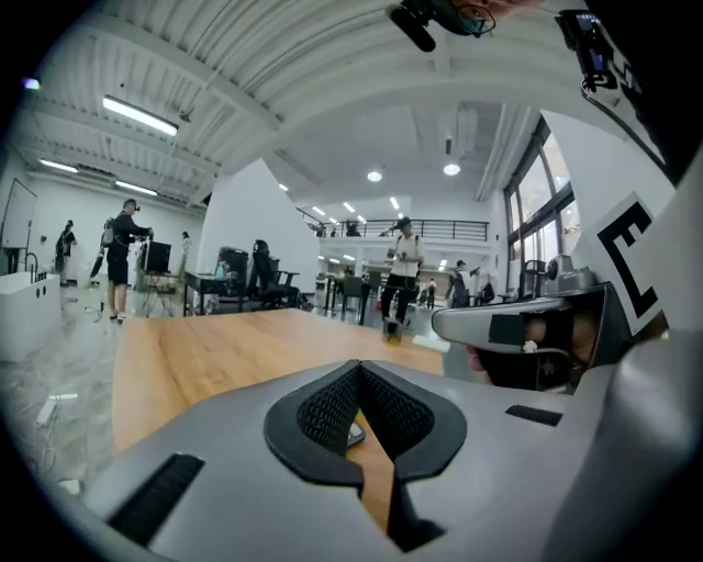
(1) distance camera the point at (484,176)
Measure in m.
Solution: 4.02
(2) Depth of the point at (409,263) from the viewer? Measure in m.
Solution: 2.12
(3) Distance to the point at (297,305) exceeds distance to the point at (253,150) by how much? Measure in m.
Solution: 1.35
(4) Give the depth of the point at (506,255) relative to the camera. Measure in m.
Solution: 4.04
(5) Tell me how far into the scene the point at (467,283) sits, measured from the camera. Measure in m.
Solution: 2.74
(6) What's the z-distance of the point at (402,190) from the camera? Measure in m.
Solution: 6.06
